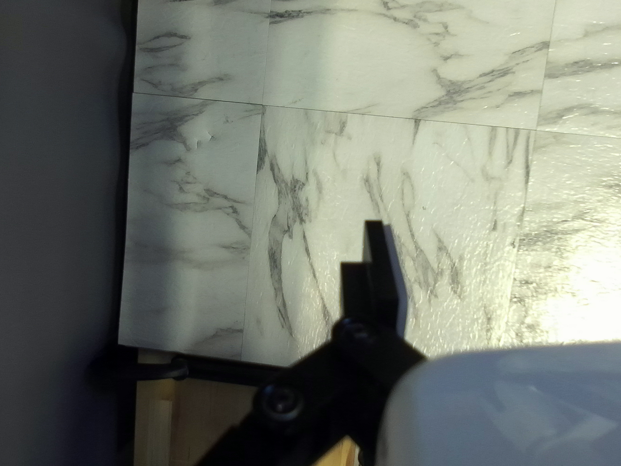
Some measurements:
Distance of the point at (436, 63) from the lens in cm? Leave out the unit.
53.2
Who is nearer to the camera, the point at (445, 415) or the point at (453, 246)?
point at (445, 415)
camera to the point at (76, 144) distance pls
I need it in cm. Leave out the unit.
51.2
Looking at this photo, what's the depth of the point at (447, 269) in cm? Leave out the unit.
55.2
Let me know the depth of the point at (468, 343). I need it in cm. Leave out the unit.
55.7
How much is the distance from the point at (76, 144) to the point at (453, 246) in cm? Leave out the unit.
42.4
